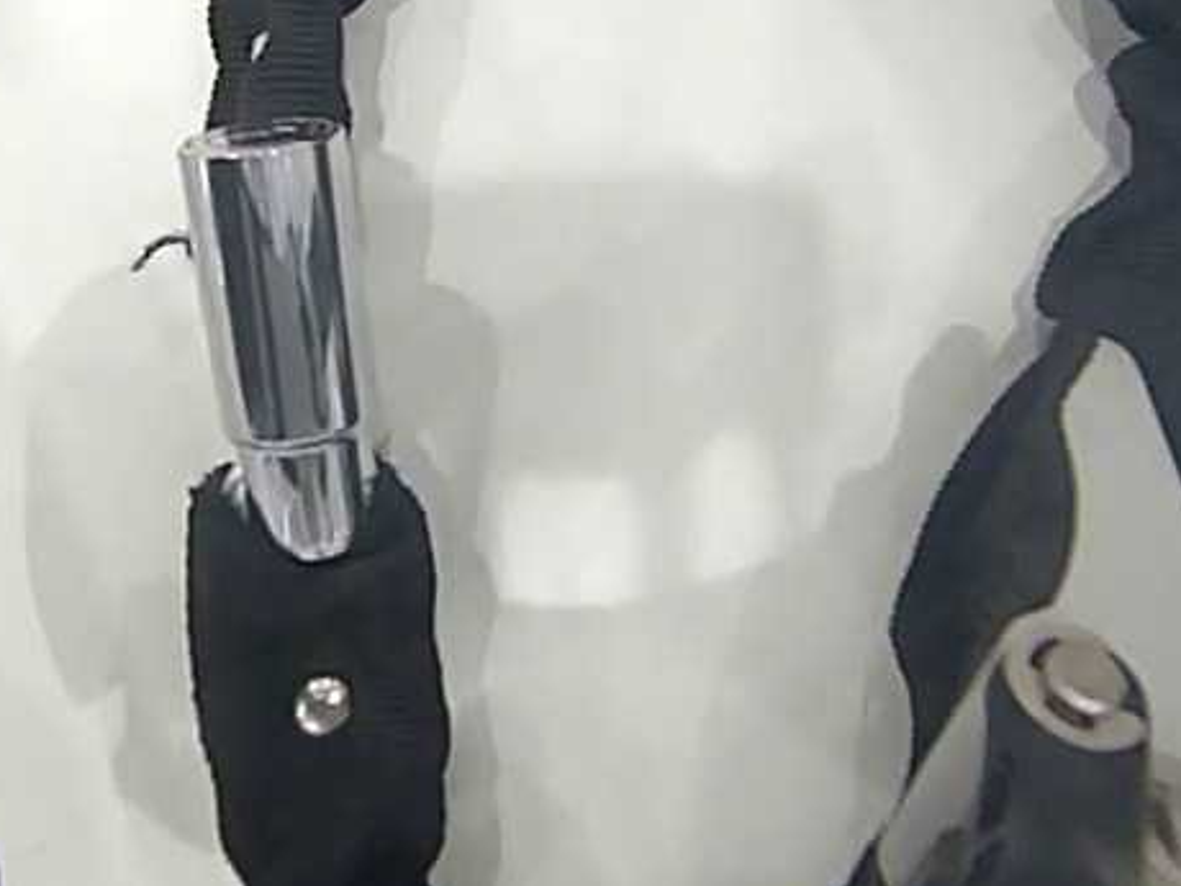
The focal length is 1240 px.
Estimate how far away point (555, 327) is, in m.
0.167
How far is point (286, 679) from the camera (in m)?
0.144
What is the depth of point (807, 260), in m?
0.163
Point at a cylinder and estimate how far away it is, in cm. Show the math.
Location: (275, 193)
Edges: (263, 127), (315, 561)
Apparent size = sqrt((315 - 263)^2 + (561 - 127)^2) = 437 px
Real size: about 5.0 cm
Distance from the camera = focal length * real size / apparent size = 1240 * 5.0 / 437 = 14.2 cm
